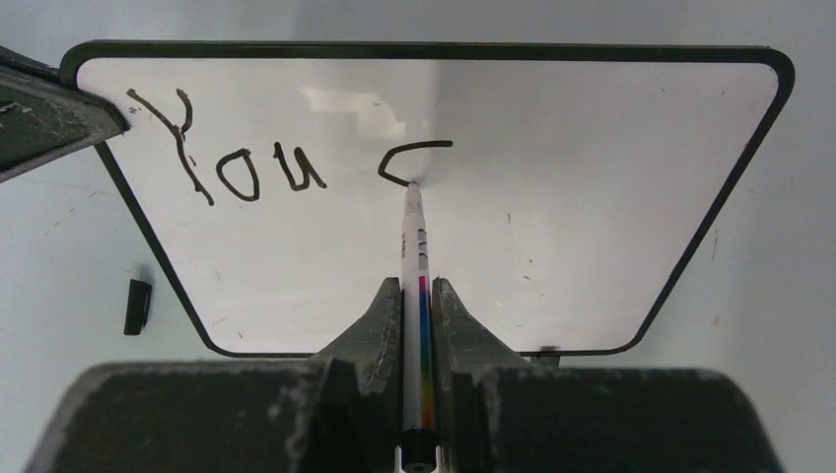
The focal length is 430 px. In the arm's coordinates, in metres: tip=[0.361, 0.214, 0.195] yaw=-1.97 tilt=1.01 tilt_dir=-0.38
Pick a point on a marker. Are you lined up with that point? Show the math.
Marker: pixel (419, 438)
Spot straight below the gripper: (419, 287)
Gap right in the image ~ 0.001 m
Gap up in the image ~ -0.031 m
Image right, in the arm's axes = (cos(yaw), sin(yaw)) = (cos(-1.97), sin(-1.97)) = (-0.389, -0.921)
Image up, in the arm's axes = (-sin(yaw), cos(yaw)) = (0.921, -0.389)
Move = gap right * image right + gap up * image up = 0.001 * (-0.389, -0.921) + (-0.031) * (0.921, -0.389) = (-0.029, 0.011) m
Goal = tip + move = (0.361, 0.214) + (-0.029, 0.011) = (0.332, 0.225) m
Distance to move = sqrt((-0.029)**2 + 0.011**2) = 0.031 m
Lined up (within 0.02 m)? 0.031 >= 0.02, so no
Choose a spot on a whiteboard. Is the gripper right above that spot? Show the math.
Whiteboard: pixel (582, 174)
Spot straight below the gripper: (419, 287)
Gap right in the image ~ 0.074 m
Gap up in the image ~ 0.053 m
Image right, in the arm's axes = (cos(yaw), sin(yaw)) = (cos(-1.97), sin(-1.97)) = (-0.389, -0.921)
Image up, in the arm's axes = (-sin(yaw), cos(yaw)) = (0.921, -0.389)
Move = gap right * image right + gap up * image up = 0.074 * (-0.389, -0.921) + 0.053 * (0.921, -0.389) = (0.020, -0.089) m
Goal = tip + move = (0.361, 0.214) + (0.020, -0.089) = (0.381, 0.125) m
Distance to move = sqrt(0.020**2 + (-0.089)**2) = 0.091 m
Lined up (within 0.02 m)? 0.091 >= 0.02, so no
